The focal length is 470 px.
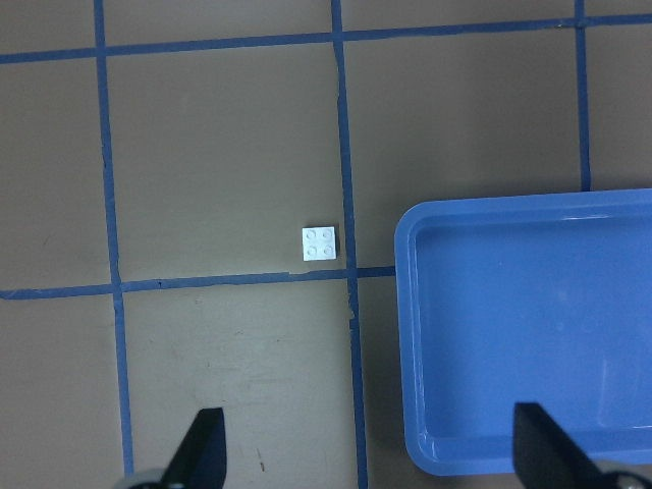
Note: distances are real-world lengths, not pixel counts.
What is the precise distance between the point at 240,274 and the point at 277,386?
0.121m

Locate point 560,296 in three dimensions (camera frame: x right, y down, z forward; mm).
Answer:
(235, 51, 479)

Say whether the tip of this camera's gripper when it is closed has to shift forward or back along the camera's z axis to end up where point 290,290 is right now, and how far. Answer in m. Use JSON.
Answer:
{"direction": "forward", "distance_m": 0.323}

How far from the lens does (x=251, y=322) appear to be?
1.589 ft

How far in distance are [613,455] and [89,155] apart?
1.963 feet

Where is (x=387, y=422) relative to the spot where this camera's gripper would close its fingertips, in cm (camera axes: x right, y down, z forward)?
(4.8, 12.3, 32.5)

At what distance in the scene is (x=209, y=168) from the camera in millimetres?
482

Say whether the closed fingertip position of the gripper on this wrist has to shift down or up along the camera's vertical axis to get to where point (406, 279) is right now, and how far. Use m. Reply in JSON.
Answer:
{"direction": "up", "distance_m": 0.026}

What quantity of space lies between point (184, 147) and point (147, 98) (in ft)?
0.205

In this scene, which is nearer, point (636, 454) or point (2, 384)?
point (636, 454)

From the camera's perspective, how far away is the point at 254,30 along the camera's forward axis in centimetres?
47.8

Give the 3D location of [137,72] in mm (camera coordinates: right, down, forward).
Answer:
(-195, -177, 480)

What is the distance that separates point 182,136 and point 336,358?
276mm

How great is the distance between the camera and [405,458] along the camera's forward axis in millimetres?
485

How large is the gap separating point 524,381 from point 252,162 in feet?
1.167

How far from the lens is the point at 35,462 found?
0.489 meters

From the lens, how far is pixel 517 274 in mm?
479

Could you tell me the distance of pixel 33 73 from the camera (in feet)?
1.576

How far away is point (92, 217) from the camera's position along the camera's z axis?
483mm

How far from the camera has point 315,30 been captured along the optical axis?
18.81 inches

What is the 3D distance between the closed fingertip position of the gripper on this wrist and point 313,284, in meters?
0.325

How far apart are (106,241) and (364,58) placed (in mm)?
322

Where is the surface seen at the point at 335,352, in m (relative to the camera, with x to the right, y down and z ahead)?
(0.007, 0.109, 0.484)

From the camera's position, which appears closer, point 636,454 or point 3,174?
point 636,454
